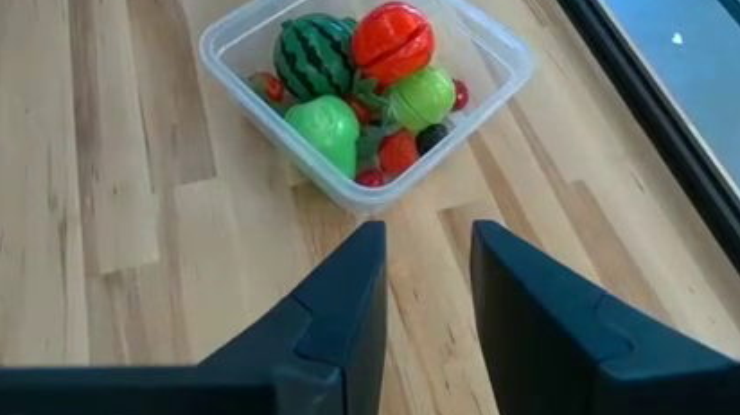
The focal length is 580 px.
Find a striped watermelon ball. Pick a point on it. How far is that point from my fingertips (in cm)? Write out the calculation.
Where the fingertips would meet: at (430, 246), depth ≈ 10.9 cm
Striped watermelon ball: at (317, 49), depth ≈ 39.3 cm
Forward = object depth - fingertip depth = 39.3 - 10.9 = 28.4 cm
Right of the fingertips ≈ -4.9 cm
Down from the fingertips ≈ -8.4 cm
Distance = √(forward² + right² + down²) = √(28.4² + (-4.9)² + (-8.4)²) = 30.0 cm
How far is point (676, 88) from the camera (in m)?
1.796
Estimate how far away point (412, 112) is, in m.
0.393
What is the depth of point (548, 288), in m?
0.076
